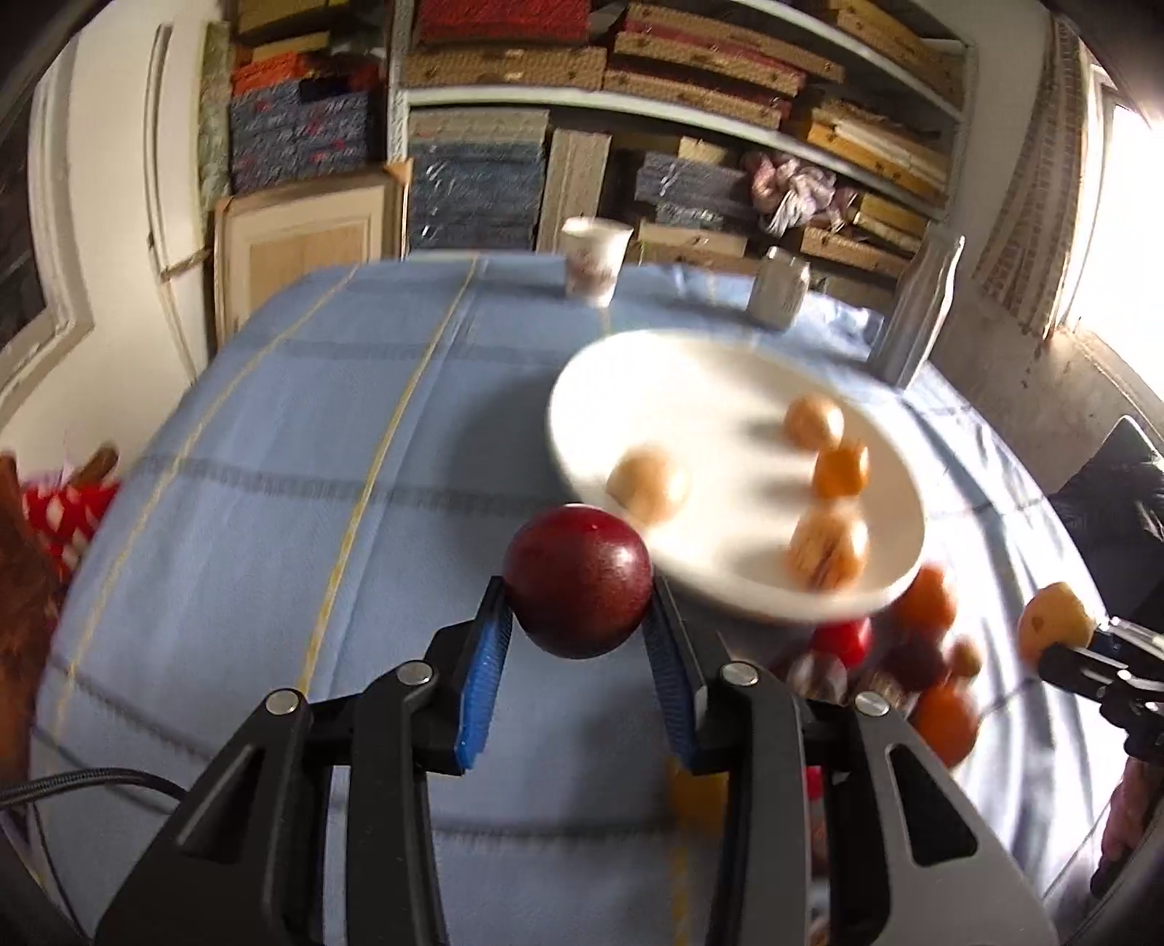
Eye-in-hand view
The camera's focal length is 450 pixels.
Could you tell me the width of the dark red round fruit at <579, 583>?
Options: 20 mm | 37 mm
37 mm
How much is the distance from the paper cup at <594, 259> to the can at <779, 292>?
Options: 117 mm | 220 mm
220 mm
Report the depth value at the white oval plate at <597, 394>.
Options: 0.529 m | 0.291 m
0.291 m
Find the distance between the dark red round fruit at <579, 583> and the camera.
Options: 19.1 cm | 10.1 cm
10.1 cm
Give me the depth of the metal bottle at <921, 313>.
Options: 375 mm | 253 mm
375 mm
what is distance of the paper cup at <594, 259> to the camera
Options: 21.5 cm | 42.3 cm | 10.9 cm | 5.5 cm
42.3 cm
